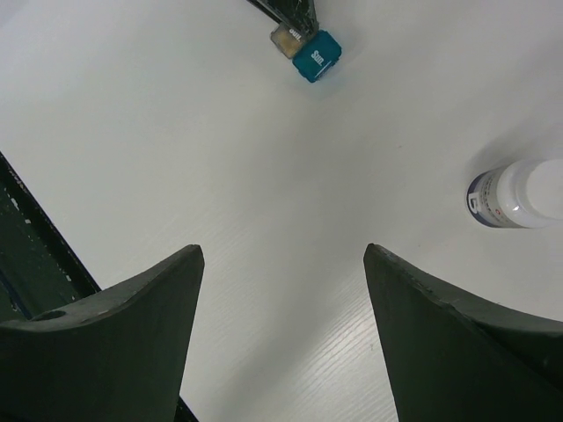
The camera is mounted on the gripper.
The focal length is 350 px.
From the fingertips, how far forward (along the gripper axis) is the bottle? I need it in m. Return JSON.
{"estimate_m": 0.071}
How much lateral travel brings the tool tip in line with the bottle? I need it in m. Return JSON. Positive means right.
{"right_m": 0.157}
